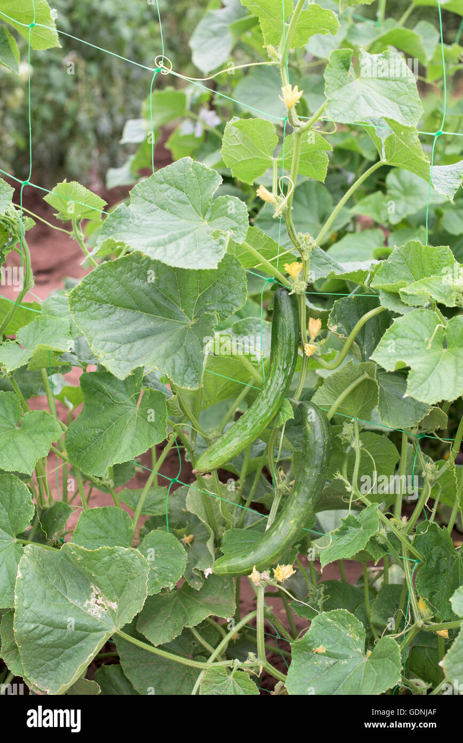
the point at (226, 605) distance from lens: 122.8 cm
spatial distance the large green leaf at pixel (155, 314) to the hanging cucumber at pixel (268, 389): 15.6 cm
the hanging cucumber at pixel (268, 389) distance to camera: 112.9 cm
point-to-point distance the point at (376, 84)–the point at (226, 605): 64.5 cm
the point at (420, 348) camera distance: 104.0 cm
